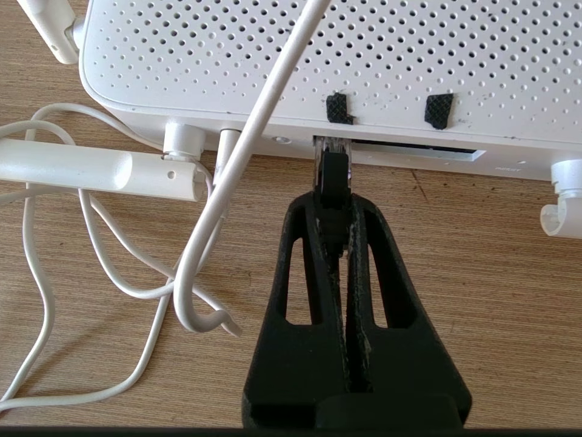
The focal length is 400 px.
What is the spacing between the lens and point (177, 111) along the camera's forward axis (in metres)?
0.13

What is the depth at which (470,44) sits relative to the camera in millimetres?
121

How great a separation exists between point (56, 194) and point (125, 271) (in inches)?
1.76

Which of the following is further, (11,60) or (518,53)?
(11,60)

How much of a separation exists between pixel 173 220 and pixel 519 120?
127mm

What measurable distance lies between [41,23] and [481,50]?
152 mm

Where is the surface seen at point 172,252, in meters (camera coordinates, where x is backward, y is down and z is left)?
(-0.156, 0.014, 0.046)

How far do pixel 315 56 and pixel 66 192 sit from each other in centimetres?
11.1

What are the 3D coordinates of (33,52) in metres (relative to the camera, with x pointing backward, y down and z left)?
(-0.176, -0.073, 0.113)

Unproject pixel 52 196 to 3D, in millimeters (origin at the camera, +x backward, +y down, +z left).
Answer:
(-163, -9, 98)

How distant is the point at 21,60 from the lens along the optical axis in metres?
0.18

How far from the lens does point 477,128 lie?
11.9 cm

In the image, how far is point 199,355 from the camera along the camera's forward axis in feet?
0.49

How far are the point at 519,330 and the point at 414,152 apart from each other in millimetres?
76

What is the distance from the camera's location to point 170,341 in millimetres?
150

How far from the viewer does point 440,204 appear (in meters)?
0.15

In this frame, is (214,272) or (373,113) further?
(214,272)

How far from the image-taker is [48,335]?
0.14m

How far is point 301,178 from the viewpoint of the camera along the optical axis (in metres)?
0.16

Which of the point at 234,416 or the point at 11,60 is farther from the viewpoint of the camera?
the point at 11,60

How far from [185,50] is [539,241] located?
14.4 cm
